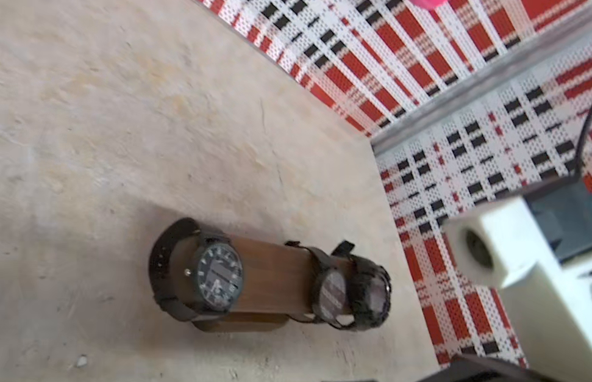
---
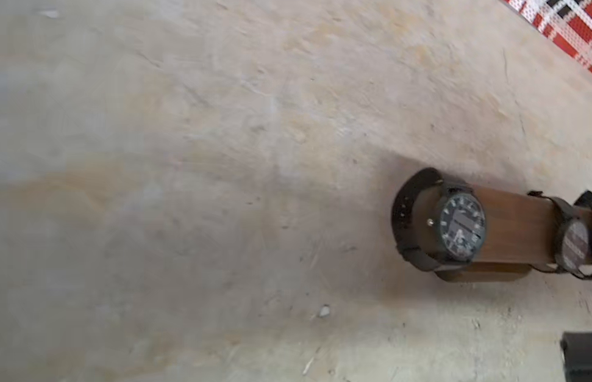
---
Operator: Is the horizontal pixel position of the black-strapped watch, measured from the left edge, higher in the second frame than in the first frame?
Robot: yes
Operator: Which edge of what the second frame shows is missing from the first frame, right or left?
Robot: left
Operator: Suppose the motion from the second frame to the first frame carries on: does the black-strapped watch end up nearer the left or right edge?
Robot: left
